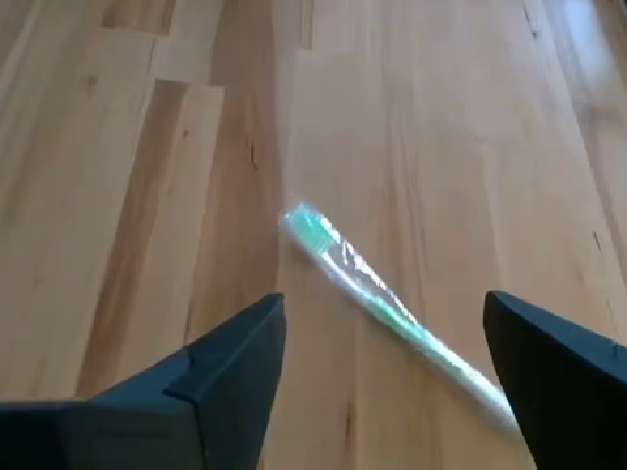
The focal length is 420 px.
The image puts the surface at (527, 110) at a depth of 31.4 cm.
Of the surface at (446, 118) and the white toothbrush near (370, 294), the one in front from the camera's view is the white toothbrush near (370, 294).
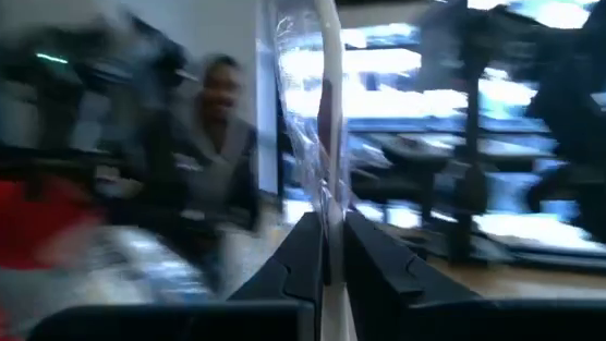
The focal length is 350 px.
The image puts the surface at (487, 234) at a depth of 69.7 cm.
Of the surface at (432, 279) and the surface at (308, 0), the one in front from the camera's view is the surface at (432, 279).
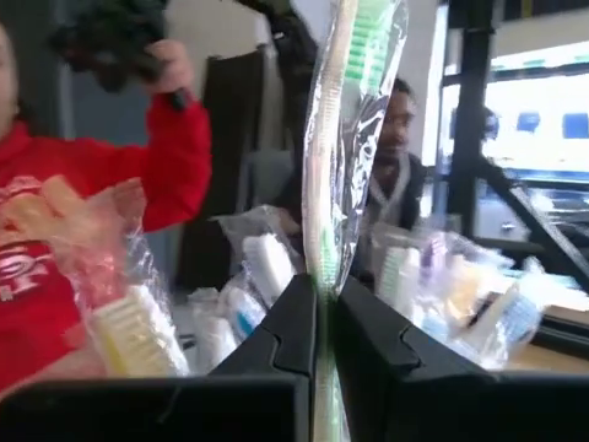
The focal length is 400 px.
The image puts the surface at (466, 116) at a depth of 52.1 cm.
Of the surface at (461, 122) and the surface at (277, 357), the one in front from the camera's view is the surface at (277, 357).
